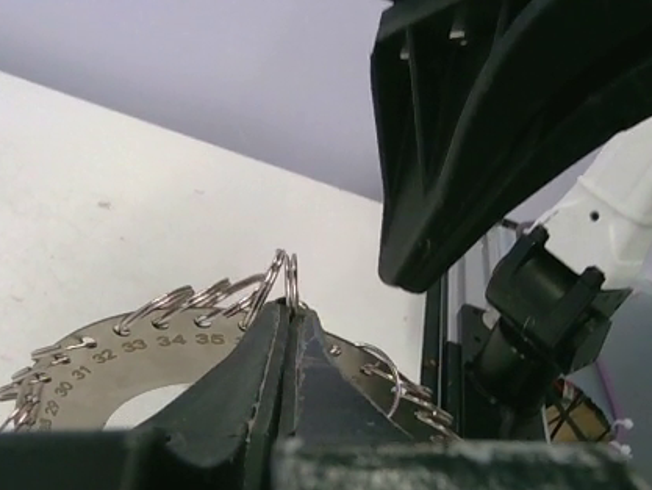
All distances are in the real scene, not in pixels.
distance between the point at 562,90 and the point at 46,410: 6.6 in
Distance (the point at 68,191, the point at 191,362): 18.3 in
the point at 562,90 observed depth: 5.7 in
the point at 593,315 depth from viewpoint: 16.6 in
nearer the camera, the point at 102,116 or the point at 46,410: The point at 46,410
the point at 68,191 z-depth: 22.5 in
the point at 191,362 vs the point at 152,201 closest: The point at 191,362
